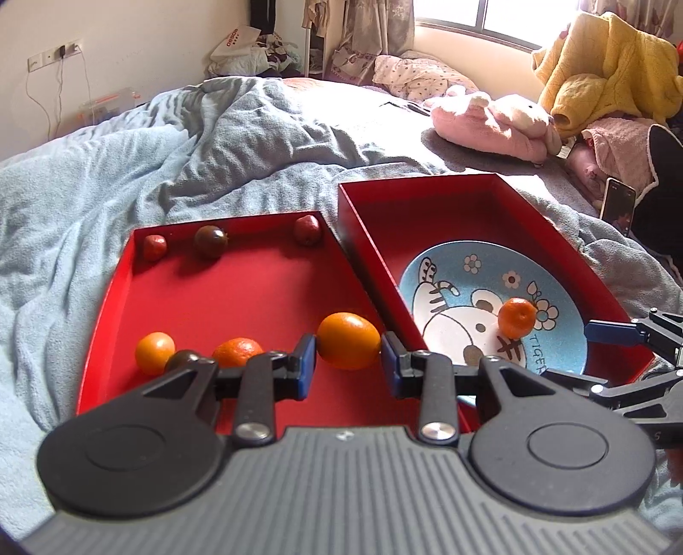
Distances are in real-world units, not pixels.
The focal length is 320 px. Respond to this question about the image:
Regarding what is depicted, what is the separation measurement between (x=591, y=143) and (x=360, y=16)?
184.6 cm

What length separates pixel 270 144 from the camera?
47.6 cm

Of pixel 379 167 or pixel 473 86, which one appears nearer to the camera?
pixel 379 167

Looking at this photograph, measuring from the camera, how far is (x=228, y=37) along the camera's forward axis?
1.727 metres

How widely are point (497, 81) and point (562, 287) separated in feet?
6.160

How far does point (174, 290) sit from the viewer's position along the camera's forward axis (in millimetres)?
293

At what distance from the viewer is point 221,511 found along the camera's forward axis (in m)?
0.037

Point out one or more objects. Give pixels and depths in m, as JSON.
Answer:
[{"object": "shallow red tray", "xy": [239, 295], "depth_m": 0.301}]

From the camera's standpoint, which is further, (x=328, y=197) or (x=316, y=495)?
(x=328, y=197)

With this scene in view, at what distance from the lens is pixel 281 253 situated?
1.175 ft

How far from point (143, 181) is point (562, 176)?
1.023m

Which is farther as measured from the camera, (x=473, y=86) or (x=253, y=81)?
(x=473, y=86)

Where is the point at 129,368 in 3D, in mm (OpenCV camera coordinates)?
(-181, 88, 209)

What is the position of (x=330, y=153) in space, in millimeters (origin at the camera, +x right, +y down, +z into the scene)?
(-27, -183, 511)

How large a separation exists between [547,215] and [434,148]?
1.382ft

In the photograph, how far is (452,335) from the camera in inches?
10.97

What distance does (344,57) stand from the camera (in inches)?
72.10

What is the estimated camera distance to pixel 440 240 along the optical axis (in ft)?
1.193
